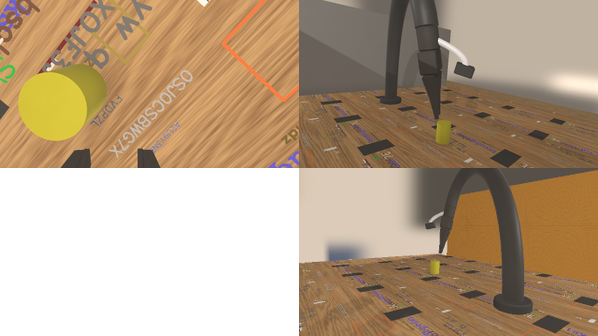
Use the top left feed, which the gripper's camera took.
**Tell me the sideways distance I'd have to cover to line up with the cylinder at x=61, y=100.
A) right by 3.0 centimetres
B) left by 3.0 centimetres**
B

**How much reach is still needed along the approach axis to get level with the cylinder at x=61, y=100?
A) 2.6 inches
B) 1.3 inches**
B

